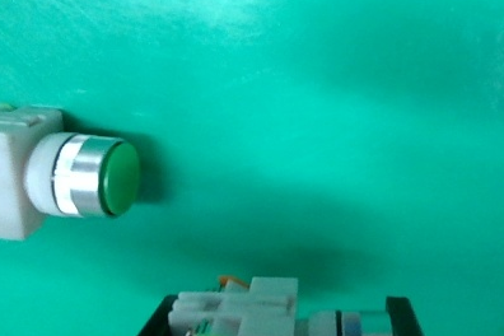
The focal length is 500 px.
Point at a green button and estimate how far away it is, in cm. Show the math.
Position in the image: (120, 172)
Edges: (119, 144), (119, 214)
Size in pixels = 214 - 144 = 70 px
Actual size ≈ 2.3 cm
Depth = focal length * actual size / size in pixels = 500 * 2.3 / 70 = 16.4 cm
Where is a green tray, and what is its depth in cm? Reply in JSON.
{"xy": [418, 70], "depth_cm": 15.7}
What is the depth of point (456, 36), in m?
0.152
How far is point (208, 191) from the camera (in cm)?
17.8
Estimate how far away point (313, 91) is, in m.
0.162
